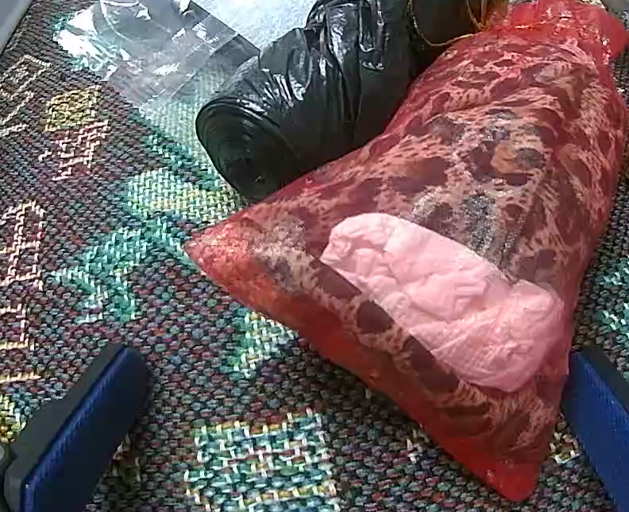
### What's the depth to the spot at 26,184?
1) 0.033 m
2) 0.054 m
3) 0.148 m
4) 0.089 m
3

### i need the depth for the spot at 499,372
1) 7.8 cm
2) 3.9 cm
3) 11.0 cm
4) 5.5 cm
1

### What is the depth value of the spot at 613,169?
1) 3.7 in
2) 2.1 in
1

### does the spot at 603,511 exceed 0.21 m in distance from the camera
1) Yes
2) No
2

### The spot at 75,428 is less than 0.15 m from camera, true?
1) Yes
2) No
1

